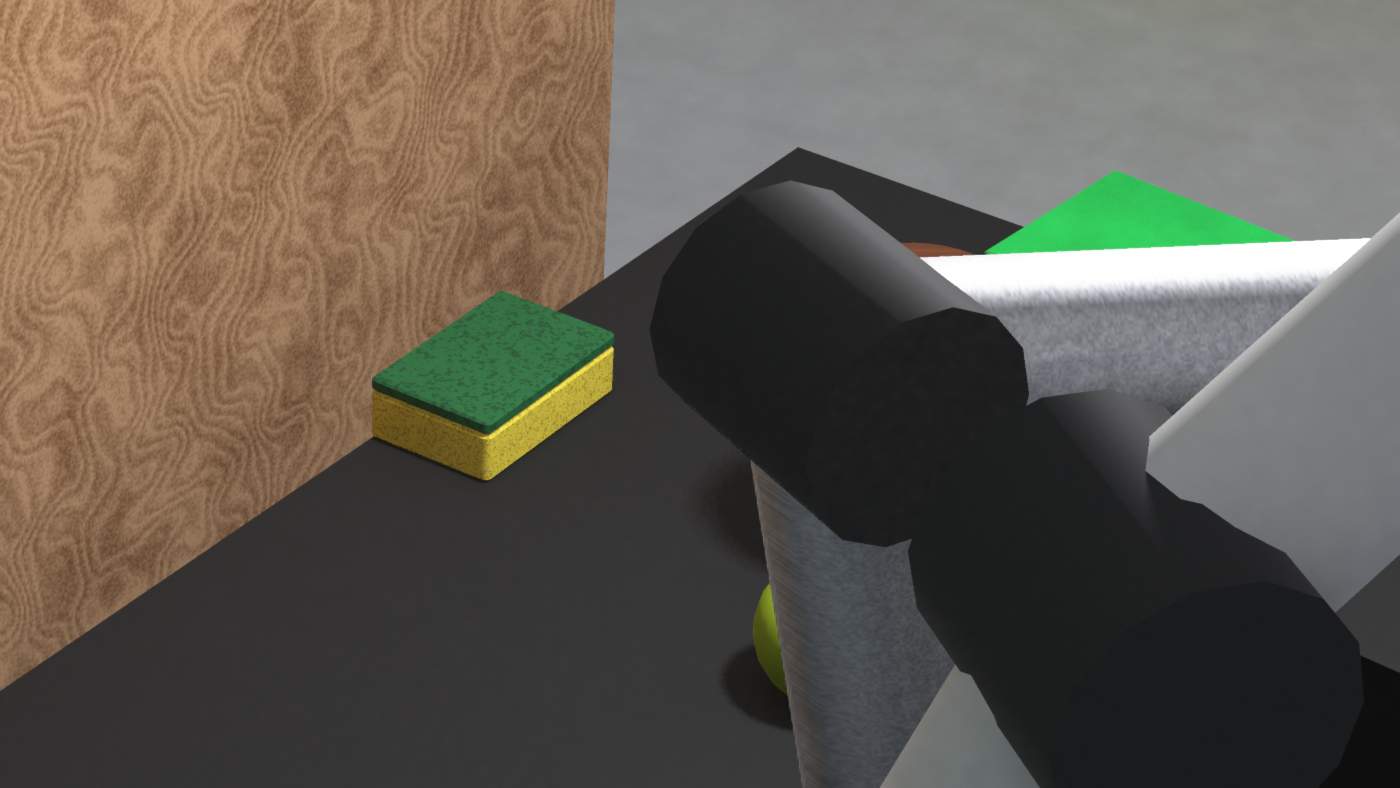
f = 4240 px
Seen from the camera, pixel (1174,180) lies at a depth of 3.44m.
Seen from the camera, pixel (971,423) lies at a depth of 0.96m.
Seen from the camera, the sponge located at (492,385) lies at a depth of 1.79m.
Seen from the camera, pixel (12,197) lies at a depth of 1.74m.
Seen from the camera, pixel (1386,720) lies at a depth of 1.50m.
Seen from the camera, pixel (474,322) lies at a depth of 1.83m.
